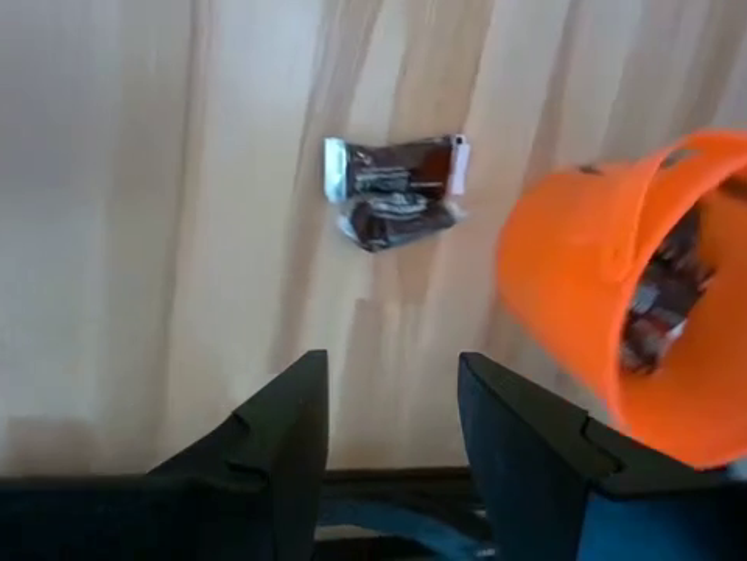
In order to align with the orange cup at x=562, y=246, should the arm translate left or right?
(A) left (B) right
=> B
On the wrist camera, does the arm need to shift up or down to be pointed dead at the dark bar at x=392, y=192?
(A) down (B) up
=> B
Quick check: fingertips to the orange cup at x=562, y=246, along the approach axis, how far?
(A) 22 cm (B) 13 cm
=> B
